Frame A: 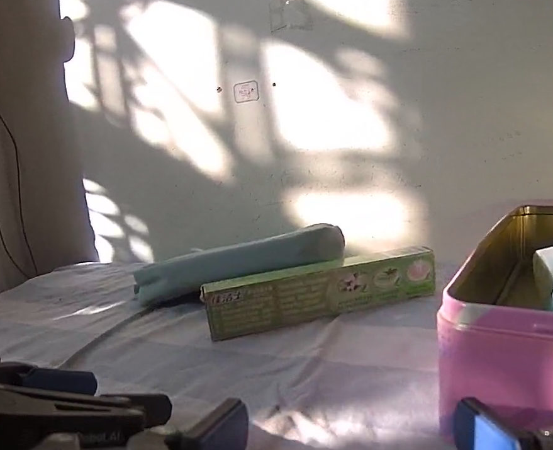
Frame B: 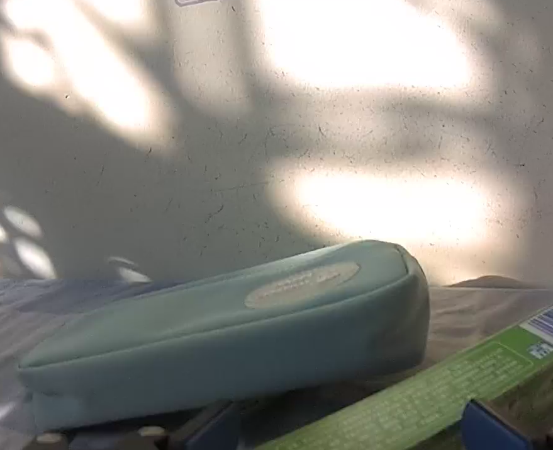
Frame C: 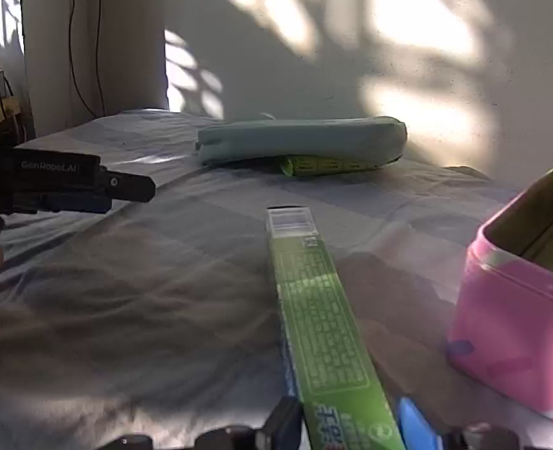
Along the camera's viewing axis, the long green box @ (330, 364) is 14.3cm out.
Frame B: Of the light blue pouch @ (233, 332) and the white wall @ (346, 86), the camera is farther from the white wall.
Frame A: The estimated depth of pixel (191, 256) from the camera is 44.8cm.
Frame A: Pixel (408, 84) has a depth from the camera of 47.1cm.
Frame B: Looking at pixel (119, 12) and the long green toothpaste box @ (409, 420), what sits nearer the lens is the long green toothpaste box @ (409, 420).
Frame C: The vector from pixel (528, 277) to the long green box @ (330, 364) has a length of 9.5cm.
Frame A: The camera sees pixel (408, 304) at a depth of 37.5cm.
